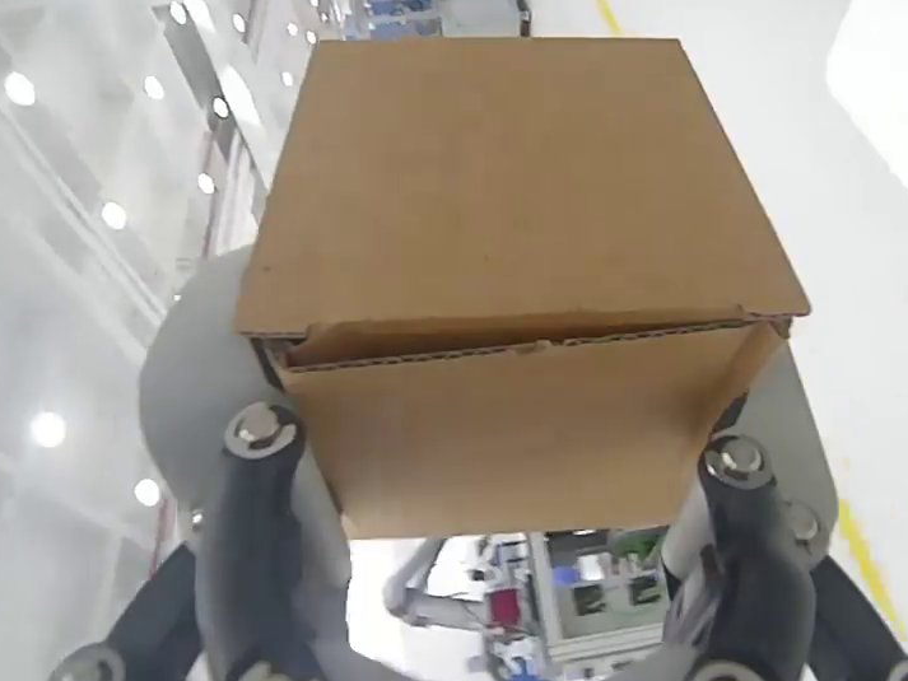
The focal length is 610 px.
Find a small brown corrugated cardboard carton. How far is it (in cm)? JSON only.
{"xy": [520, 274], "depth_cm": 9.0}
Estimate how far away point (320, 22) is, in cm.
772.5
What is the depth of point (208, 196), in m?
7.988
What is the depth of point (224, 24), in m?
7.175
